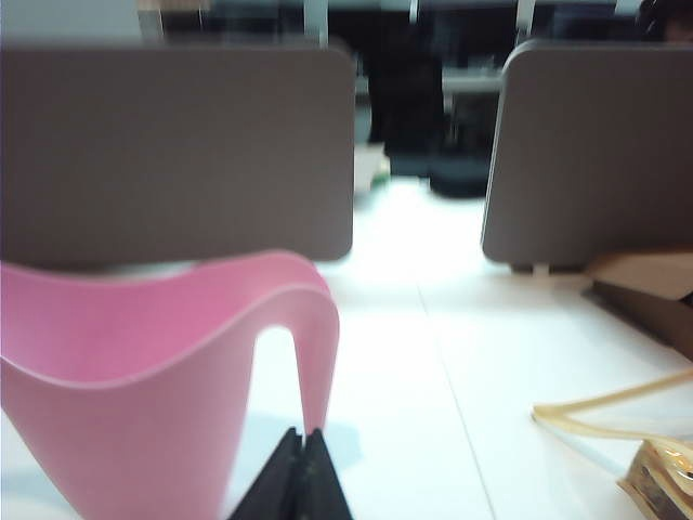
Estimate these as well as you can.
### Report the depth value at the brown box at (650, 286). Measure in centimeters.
60.5 cm

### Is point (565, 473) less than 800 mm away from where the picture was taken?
Yes

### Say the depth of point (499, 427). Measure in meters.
0.487 m

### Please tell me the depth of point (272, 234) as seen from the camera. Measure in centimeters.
72.4 cm

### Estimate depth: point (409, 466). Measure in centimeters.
44.1 cm

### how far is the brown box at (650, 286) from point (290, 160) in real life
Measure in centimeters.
48.4 cm

